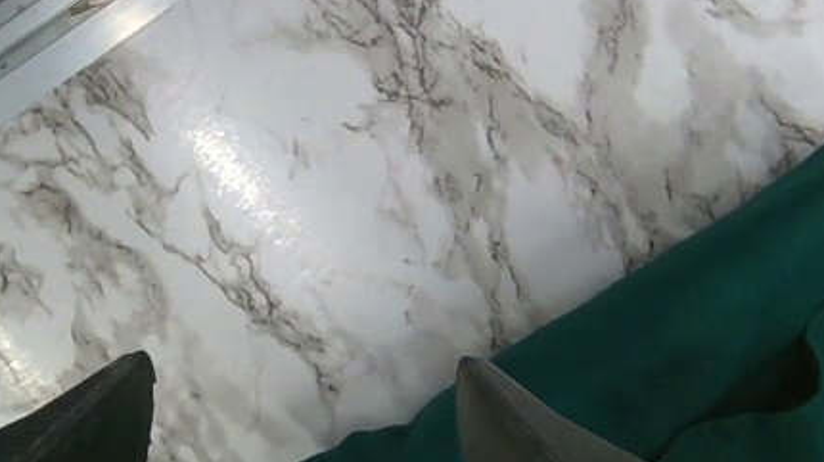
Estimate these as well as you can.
**how far left-right is the cloth @ (763, 363) relative to the hand
(in cm)**
Right: 18.8 cm.

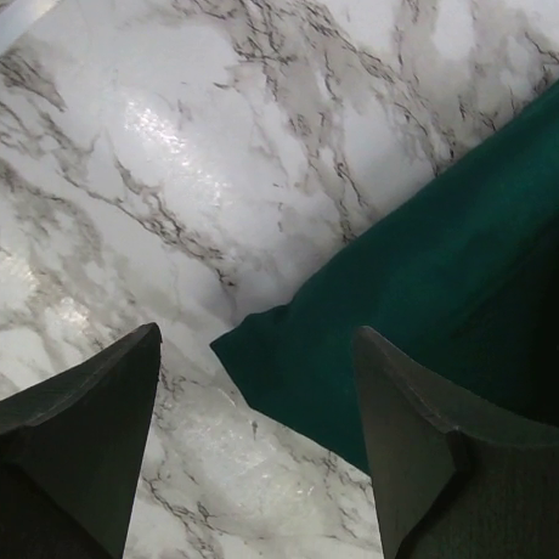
**how far left-right is the cloth @ (514, 276) relative to the hand
(in cm)**
Right: 14.9 cm.

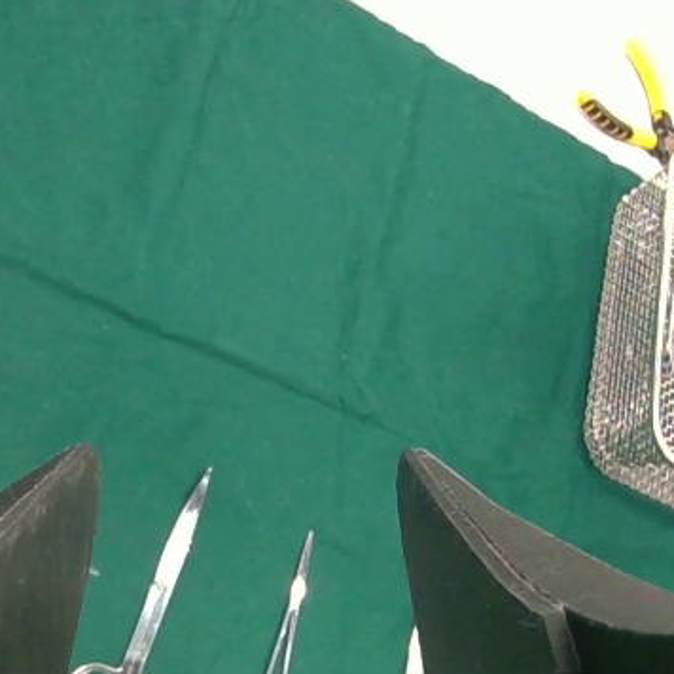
**how far left-right is the cloth @ (40, 180) relative to the hand
(in cm)**
Left: 12.5 cm.

